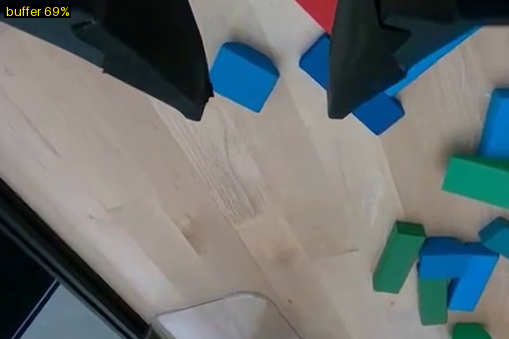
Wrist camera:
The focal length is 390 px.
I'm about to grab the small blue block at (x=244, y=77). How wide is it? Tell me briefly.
Approximately 3.9cm.
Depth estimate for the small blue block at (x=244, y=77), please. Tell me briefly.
Looks like 23.5cm.
